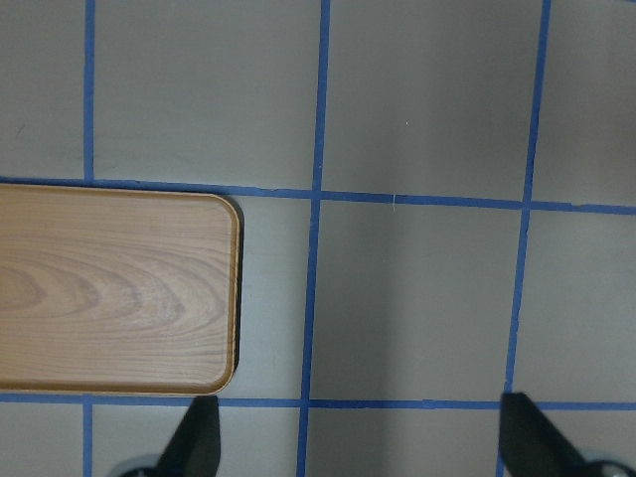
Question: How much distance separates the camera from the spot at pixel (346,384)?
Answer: Roughly 21.0 inches.

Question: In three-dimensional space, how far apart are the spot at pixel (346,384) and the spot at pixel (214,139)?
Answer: Roughly 12.4 inches.

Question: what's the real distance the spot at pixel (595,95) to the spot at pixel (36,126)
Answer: Roughly 24.2 inches.

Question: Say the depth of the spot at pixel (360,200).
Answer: Roughly 20.2 inches.

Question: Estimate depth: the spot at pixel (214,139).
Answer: Roughly 19.5 inches.

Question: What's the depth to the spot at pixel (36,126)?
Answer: Roughly 18.9 inches.

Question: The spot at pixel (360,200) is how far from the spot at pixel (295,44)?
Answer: Roughly 7.1 inches.

